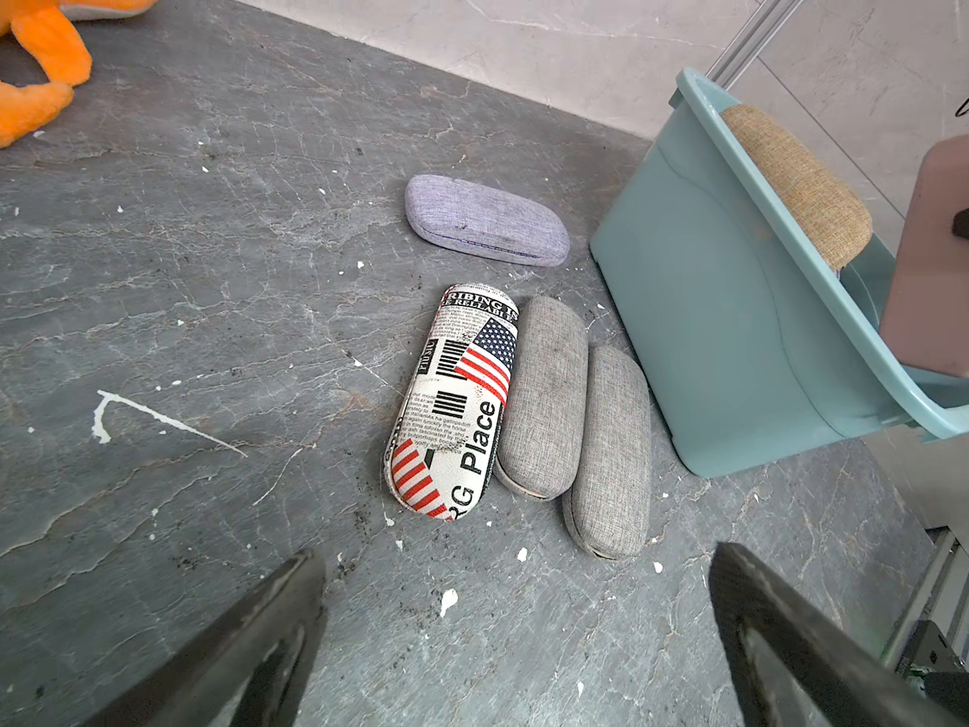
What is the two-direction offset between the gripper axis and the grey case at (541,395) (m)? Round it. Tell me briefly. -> It's 0.01 m to the right and 0.06 m down.
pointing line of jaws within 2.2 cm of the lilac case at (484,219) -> nope
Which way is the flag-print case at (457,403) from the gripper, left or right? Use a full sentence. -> To bring the tool in line with the flag-print case at (457,403), nudge it left.
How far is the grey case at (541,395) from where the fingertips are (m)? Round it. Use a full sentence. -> From the fingertips, the distance to the grey case at (541,395) comes to 0.18 m.
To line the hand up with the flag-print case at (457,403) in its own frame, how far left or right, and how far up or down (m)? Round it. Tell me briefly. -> You'd move 0.04 m to the left and 0.05 m down.
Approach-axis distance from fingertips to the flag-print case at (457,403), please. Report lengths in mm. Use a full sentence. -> Projected onto the approach axis, the distance from the fingertips to the flag-print case at (457,403) comes to 142 mm.
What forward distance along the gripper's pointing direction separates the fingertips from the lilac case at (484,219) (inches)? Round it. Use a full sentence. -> Measured along the approach axis, the fingertips are short of the lilac case at (484,219) by 11 in.
